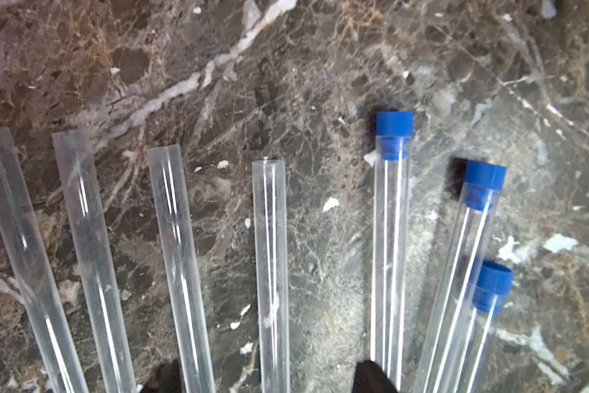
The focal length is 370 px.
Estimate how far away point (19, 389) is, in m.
0.19
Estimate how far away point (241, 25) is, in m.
0.17
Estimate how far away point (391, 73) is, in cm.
16.9
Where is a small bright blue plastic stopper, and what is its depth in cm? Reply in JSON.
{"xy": [486, 176], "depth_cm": 16.0}
